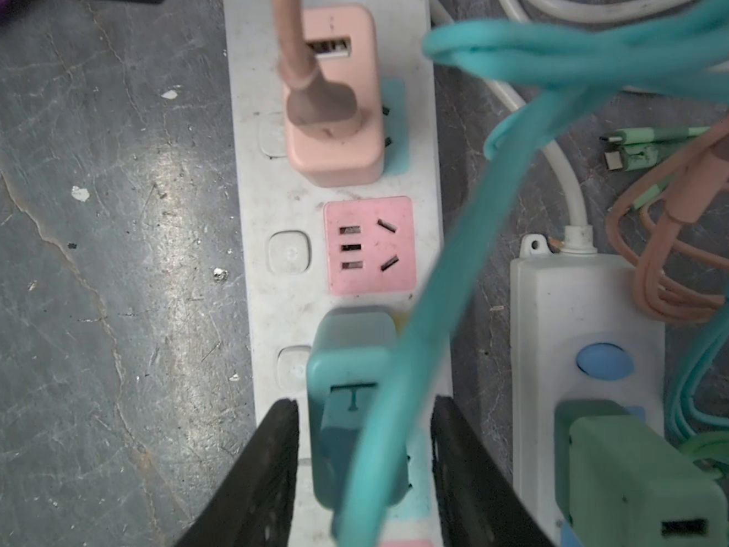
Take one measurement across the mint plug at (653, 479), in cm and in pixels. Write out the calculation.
True size ≈ 4.9 cm
Endpoints: (555, 479), (712, 479)
Apparent size = 712 − 555 = 157 px
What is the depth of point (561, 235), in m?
0.172
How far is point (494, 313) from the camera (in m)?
0.174
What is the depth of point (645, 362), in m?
0.145
